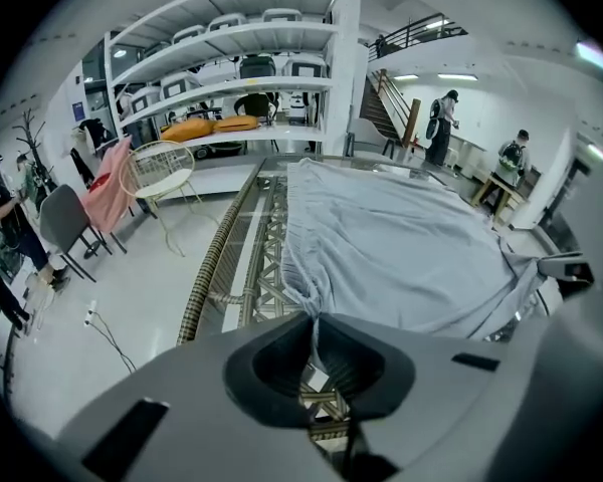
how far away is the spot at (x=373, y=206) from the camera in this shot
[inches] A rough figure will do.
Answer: 9in.
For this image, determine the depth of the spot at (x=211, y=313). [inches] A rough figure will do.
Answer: 5in.
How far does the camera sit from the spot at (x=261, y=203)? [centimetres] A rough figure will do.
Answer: 27cm.
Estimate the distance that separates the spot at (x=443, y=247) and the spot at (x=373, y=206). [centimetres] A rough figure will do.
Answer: 13cm.
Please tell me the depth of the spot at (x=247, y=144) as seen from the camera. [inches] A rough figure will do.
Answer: 73in.
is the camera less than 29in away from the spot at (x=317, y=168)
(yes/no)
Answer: Yes.
